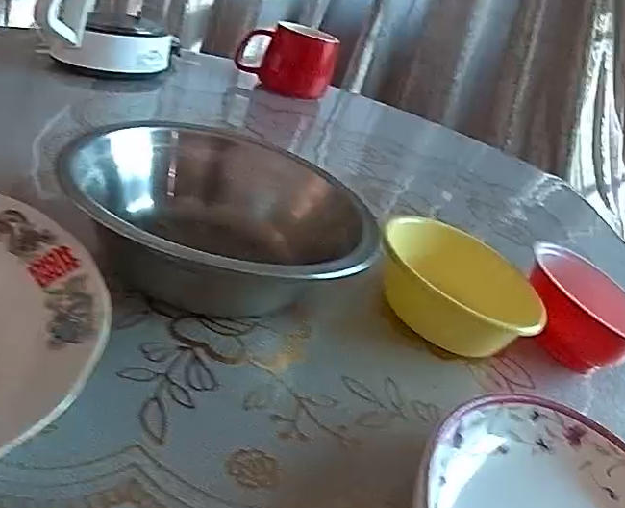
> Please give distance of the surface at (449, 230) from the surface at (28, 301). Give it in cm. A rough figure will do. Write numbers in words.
Twenty-eight centimetres.
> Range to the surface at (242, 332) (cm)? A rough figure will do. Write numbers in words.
Thirty centimetres.
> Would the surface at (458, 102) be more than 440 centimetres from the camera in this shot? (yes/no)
No.
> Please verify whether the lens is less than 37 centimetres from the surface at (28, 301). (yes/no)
Yes.
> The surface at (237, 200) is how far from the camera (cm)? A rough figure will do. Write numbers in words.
Thirty-six centimetres.
